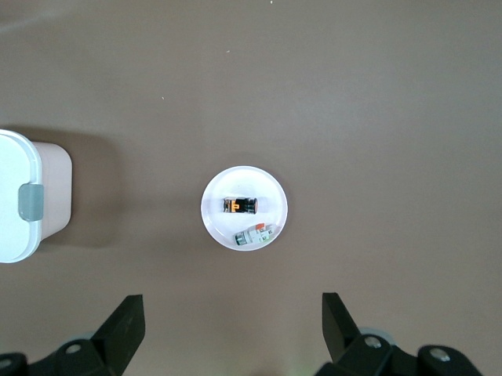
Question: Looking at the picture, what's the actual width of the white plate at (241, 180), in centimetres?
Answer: 18.5

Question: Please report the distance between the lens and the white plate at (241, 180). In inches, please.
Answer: 25.7

